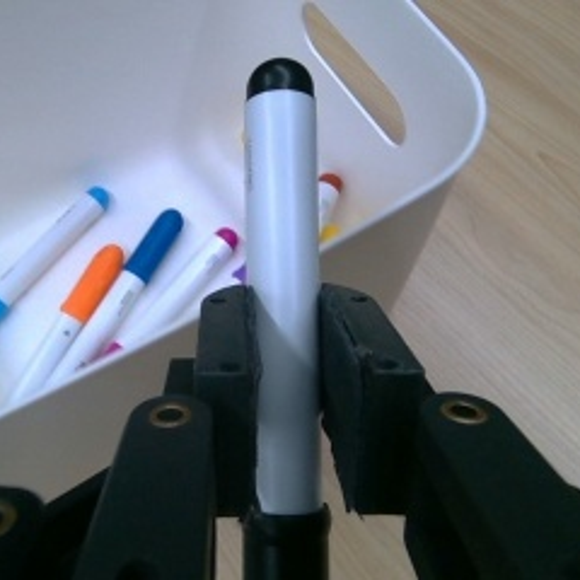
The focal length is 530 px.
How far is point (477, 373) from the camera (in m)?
0.266
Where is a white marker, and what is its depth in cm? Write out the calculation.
Pixel: (283, 276)
Opposite edges: (279, 59), (287, 513)
Size in the image = sqrt((287 - 279)^2 + (513 - 59)^2) = 454 px
Real size ≈ 8.8 cm
Distance from the camera = focal length * real size / size in the image = 530 * 8.8 / 454 = 10.3 cm
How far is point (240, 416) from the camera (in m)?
0.076
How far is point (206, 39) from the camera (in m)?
0.283
